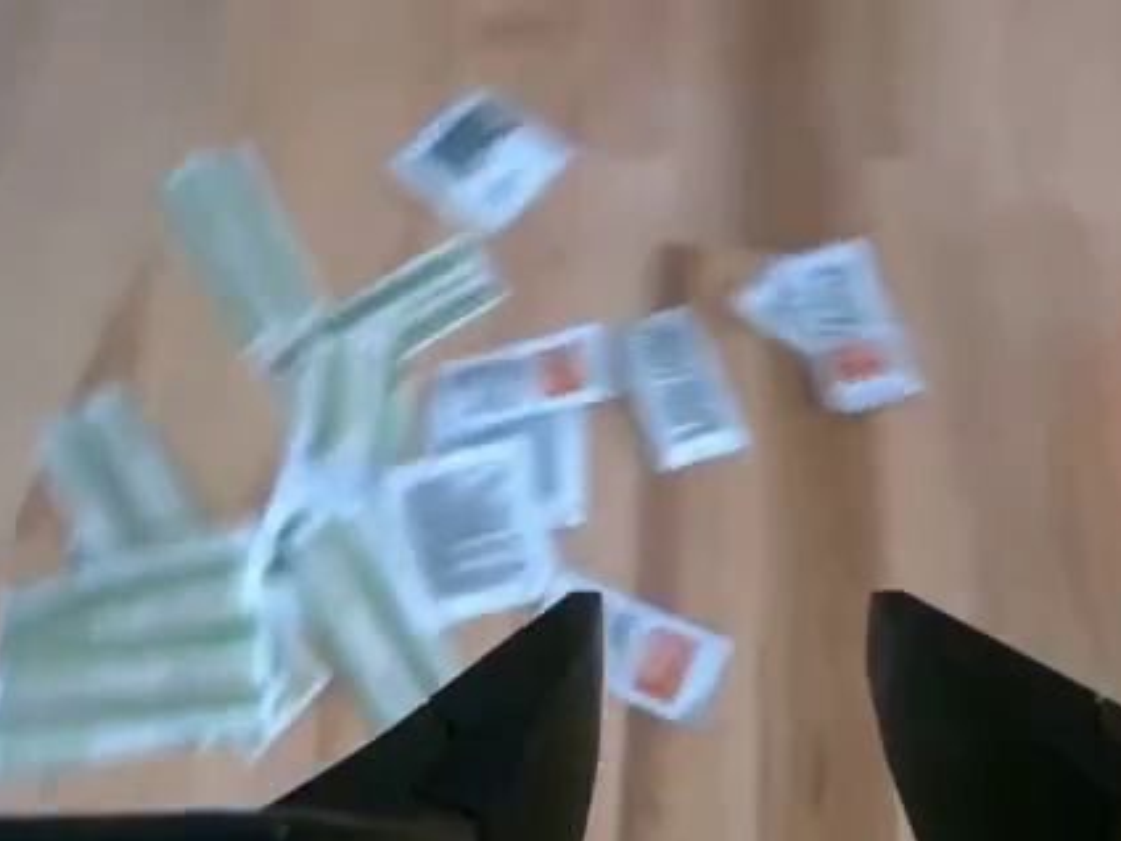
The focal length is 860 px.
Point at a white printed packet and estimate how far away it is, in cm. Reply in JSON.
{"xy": [482, 160], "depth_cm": 34.5}
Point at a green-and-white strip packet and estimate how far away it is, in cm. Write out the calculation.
Pixel: (130, 506)
Edge pixels: (56, 502), (168, 454)
Apparent size = √((168 - 56)² + (502 - 454)²) = 122 px
Real size ≈ 4.0 cm
Distance from the camera = focal length × real size / apparent size = 860 × 4.0 / 122 = 28.2 cm
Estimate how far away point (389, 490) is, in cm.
29.3
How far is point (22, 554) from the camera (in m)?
0.285
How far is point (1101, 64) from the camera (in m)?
0.373
